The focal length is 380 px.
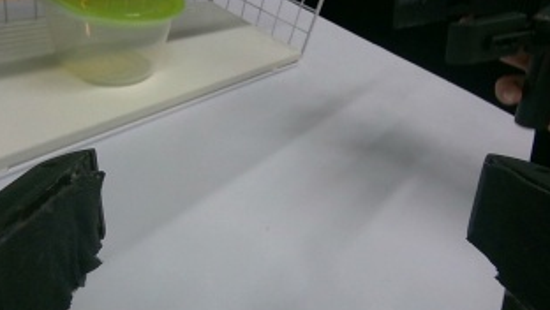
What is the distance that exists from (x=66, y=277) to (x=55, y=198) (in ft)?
0.055

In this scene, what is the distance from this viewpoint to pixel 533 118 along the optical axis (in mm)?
293

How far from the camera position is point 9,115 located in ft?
0.759

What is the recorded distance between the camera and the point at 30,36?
0.308 metres

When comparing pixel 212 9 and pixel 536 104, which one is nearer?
pixel 536 104

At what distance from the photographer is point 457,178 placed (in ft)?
1.199

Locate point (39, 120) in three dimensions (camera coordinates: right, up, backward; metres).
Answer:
(-0.152, 0.022, -0.236)

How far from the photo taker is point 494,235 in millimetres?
85

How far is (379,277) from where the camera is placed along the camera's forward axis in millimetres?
244

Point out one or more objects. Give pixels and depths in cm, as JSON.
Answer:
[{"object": "container", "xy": [104, 22], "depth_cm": 24.2}]

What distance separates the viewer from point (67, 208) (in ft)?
0.237

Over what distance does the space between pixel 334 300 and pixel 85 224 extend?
174mm

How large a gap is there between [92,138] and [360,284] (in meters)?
0.199

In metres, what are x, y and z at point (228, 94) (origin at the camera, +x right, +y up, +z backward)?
(-0.045, 0.058, -0.362)

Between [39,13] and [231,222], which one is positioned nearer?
[231,222]

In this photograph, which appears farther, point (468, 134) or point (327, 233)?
point (468, 134)

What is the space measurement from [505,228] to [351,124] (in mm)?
308

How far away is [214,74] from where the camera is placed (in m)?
0.351
